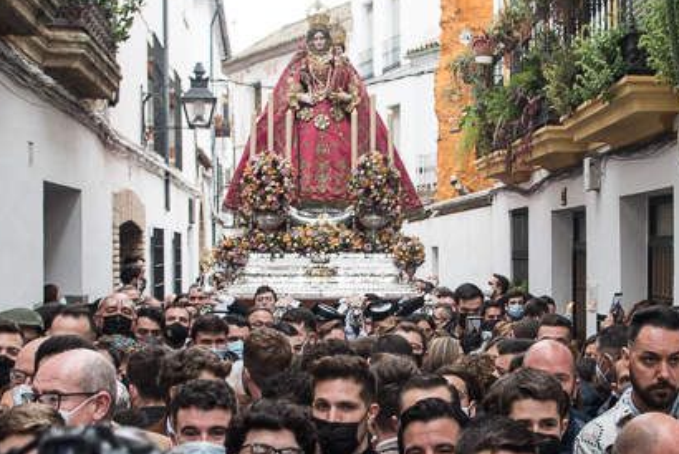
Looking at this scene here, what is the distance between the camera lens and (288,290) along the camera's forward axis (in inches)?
626

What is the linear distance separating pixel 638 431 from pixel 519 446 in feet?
1.20

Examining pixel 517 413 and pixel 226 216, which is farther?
pixel 226 216

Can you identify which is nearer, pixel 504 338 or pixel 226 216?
pixel 504 338

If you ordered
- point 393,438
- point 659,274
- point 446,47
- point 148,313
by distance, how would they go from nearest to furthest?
point 393,438
point 148,313
point 659,274
point 446,47

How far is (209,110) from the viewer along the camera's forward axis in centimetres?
1694

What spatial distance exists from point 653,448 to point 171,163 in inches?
780

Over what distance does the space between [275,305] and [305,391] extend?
7712 mm

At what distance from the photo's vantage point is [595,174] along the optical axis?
13.4 metres

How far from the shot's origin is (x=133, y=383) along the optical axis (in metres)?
6.02

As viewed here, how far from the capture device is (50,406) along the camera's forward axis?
4.39 metres

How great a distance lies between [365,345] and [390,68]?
27.5 meters

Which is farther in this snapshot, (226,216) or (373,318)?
(226,216)

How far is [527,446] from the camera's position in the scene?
3469mm

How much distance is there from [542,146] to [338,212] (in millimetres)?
4550

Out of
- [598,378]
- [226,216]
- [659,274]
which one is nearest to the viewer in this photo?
[598,378]

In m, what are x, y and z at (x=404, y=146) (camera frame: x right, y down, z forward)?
(1.73, -2.11, 33.01)

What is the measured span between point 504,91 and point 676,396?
10.9 metres

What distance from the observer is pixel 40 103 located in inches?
450

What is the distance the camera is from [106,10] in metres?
11.9

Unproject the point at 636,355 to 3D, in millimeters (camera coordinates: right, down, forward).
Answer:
(1166, 504, 4871)

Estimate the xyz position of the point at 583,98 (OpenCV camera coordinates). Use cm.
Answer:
(223, -117, 1146)

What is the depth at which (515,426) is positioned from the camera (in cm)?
352
